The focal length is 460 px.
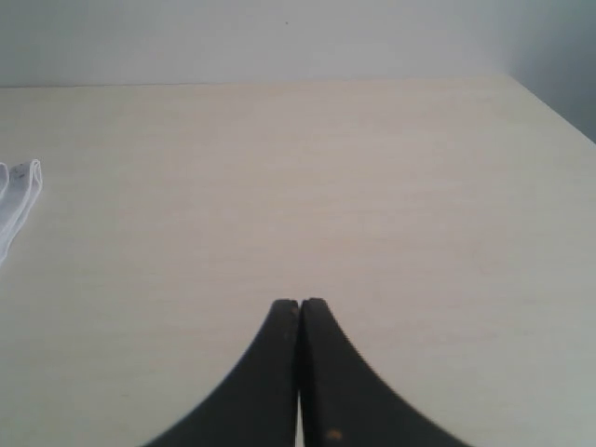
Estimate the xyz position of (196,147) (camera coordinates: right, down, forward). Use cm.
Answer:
(-10.8, -6.4, 49.7)

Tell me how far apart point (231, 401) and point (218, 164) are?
0.412 metres

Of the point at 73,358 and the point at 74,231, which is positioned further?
the point at 74,231

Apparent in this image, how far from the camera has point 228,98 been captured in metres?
0.595

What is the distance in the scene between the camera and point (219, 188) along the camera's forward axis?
17.30 inches

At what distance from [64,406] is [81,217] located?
0.177m

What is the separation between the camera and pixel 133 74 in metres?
0.608

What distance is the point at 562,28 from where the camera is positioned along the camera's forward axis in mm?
629

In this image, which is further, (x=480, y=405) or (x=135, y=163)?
(x=135, y=163)

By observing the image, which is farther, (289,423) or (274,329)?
(274,329)

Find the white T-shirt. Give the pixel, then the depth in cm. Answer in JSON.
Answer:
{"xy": [19, 199], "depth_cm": 39.5}

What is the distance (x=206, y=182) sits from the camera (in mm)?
446

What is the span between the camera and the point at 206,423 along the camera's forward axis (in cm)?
6.6

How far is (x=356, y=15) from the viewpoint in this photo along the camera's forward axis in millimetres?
582

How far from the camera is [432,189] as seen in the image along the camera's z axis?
44.5cm

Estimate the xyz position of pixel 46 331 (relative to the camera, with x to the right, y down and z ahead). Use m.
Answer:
(-0.165, 0.083, 0.306)

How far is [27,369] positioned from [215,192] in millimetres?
207

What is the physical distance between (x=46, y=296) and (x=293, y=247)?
0.184 metres
